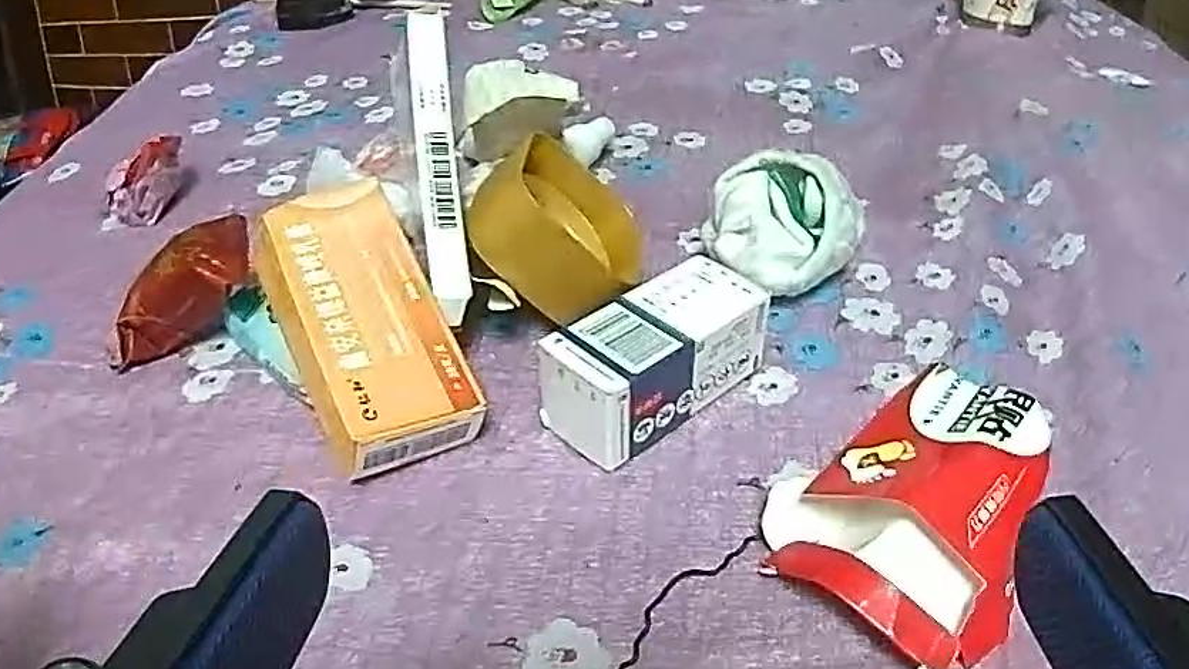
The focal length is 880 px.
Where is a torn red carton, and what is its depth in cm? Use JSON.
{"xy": [924, 508], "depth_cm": 22.1}
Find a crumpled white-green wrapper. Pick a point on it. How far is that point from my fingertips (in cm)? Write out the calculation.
Where the fingertips would meet: pixel (678, 493), depth: about 12.9 cm
Crumpled white-green wrapper: pixel (785, 218), depth: about 35.3 cm
Forward = object depth - fingertip depth = 35.3 - 12.9 = 22.4 cm
Right of the fingertips: about 4.5 cm
Down from the fingertips: about -5.0 cm
Distance = sqrt(forward^2 + right^2 + down^2) = sqrt(22.4^2 + 4.5^2 + (-5.0)^2) = 23.4 cm
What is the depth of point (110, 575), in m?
0.215
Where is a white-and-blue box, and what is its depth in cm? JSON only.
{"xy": [657, 357], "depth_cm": 27.2}
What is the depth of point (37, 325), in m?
0.317
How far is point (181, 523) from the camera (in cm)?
24.0
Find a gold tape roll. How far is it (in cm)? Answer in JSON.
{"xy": [553, 232], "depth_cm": 30.7}
